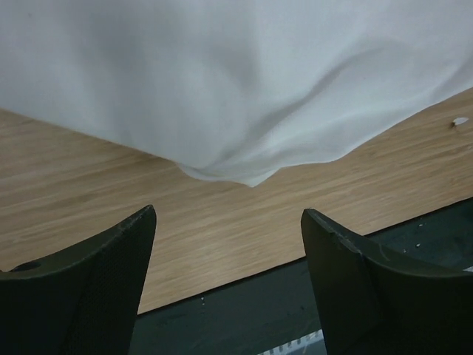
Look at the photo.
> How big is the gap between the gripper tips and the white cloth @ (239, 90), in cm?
8.1 cm
